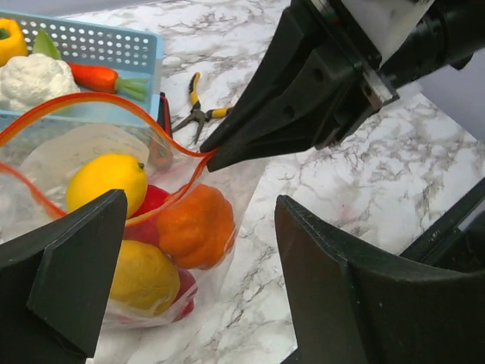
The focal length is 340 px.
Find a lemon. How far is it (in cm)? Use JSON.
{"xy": [145, 282], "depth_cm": 28.5}
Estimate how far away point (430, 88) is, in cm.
77.7
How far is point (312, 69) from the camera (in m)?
0.174
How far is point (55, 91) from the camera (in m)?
0.473
